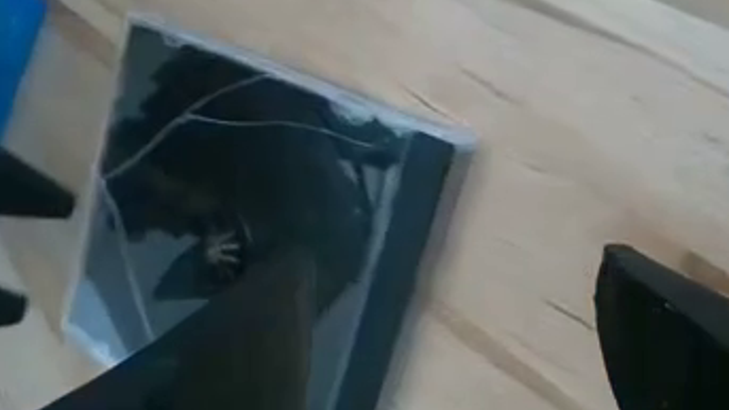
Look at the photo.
[request] How far apart, point to point, are the spot at [11, 317] and the spot at [562, 13]?
A: 202 millimeters
B: 367 millimeters
[reply] A: 202 millimeters
[request] Length of the straight line joining the spot at [719, 137] and the spot at [43, 296]?
A: 583 millimeters
B: 274 millimeters
C: 400 millimeters
[reply] B: 274 millimeters
[request] I want to know how far the spot at [649, 285] is from the camera.
A: 87 millimeters
B: 47 millimeters
[reply] A: 87 millimeters
[request] Looking at this photo, what's the depth of the spot at [562, 13]?
A: 34 millimeters
B: 158 millimeters
C: 73 millimeters
[reply] B: 158 millimeters
[request] Find the depth of the spot at [719, 137].
A: 139 millimeters
B: 236 millimeters
[reply] A: 139 millimeters
[request] Which is closer to where the photo was taken from, the spot at [43, 296] or the spot at [247, 160]?
A: the spot at [247, 160]
B: the spot at [43, 296]
[reply] A: the spot at [247, 160]
